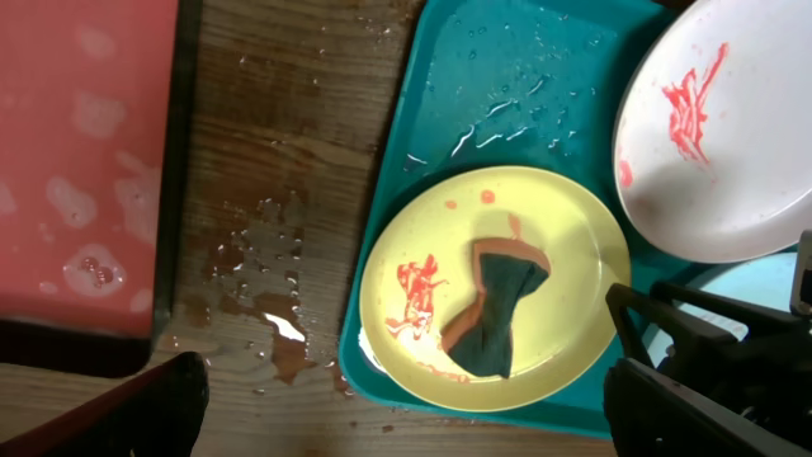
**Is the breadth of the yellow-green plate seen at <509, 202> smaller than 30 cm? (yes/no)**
yes

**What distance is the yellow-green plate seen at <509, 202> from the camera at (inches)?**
10.9 in

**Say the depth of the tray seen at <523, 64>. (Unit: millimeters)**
250 mm

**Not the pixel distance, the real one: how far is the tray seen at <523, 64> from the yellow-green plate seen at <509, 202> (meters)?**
0.087 m

